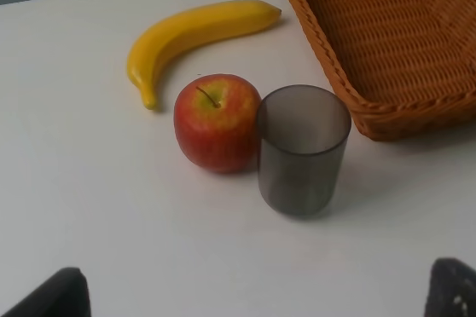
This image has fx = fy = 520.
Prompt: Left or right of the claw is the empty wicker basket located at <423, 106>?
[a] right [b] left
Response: [a] right

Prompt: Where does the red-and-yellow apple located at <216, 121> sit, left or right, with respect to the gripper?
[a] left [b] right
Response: [a] left

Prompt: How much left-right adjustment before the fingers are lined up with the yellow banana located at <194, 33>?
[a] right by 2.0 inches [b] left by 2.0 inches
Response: [b] left by 2.0 inches

